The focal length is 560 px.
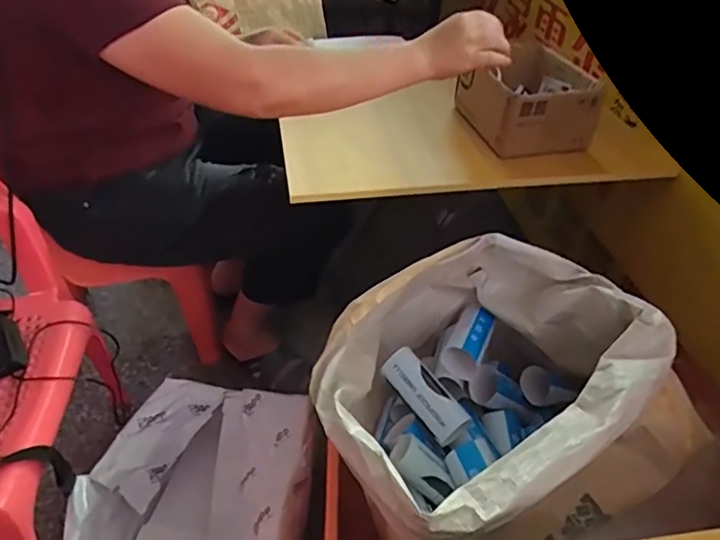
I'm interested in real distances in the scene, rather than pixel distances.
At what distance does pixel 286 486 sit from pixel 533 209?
930 millimetres

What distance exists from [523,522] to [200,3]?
1.29 meters

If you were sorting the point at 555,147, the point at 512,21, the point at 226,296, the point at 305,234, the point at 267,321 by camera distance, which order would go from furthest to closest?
the point at 512,21 > the point at 226,296 > the point at 267,321 > the point at 305,234 > the point at 555,147

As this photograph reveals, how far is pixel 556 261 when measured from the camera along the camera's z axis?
2.308ft

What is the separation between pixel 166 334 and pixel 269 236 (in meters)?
0.61

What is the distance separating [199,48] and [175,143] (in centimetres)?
31.9

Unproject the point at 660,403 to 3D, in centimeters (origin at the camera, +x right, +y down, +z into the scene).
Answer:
(31.7, 14.1, 59.2)

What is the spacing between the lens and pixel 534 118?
0.83m

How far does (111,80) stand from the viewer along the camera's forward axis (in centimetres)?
81.5

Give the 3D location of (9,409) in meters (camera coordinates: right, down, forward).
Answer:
(-0.490, 0.196, 0.785)

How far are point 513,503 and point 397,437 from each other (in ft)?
0.74

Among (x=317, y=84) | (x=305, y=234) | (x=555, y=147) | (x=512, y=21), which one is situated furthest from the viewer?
(x=512, y=21)

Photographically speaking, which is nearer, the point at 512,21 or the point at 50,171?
the point at 50,171

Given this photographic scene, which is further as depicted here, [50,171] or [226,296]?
[226,296]

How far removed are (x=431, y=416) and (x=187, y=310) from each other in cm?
79.9

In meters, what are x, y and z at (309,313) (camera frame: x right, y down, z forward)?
(-0.103, 0.090, 1.144)

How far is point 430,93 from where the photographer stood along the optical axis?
0.84 metres

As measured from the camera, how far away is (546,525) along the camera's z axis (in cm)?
56.9

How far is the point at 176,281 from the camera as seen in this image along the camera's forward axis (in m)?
1.24

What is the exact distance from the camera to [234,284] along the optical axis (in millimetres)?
1282

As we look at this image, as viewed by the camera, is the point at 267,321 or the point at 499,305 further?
the point at 267,321

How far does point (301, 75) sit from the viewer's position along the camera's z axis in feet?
2.42

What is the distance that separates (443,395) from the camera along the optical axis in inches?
27.25
